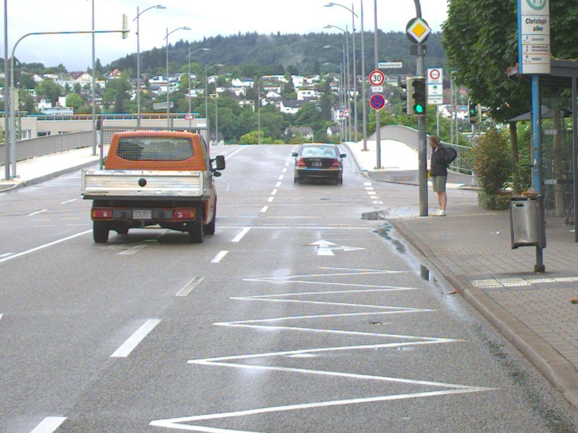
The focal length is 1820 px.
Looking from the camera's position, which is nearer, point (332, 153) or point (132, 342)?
point (132, 342)

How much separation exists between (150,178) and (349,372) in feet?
57.8

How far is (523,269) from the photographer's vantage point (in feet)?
74.9

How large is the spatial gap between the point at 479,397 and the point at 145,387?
2176mm

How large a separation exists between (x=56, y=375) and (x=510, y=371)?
124 inches

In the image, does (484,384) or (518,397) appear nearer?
(518,397)

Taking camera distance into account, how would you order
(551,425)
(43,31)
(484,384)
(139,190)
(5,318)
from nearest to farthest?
1. (551,425)
2. (484,384)
3. (5,318)
4. (139,190)
5. (43,31)

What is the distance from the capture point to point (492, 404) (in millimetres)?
11309

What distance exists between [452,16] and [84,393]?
30310 millimetres

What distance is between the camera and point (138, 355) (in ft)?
44.8

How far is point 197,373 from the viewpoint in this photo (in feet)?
41.4

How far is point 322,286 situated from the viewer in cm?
2074

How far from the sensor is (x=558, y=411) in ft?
36.0

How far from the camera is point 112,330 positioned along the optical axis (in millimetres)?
15585

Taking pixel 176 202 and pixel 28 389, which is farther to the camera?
pixel 176 202

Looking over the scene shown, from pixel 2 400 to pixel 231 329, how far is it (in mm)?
4607

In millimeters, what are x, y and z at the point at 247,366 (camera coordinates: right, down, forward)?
(-297, 1060, 12977)

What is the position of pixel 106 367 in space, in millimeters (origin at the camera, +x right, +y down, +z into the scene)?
(-1280, 1056, 12845)

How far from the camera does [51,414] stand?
10.8 m

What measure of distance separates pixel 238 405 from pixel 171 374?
62.0 inches

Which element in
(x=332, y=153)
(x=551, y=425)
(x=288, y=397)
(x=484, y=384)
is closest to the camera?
(x=551, y=425)

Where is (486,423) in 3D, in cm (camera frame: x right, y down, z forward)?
(113, 118, 1046)

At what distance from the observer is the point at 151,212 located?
3003 cm
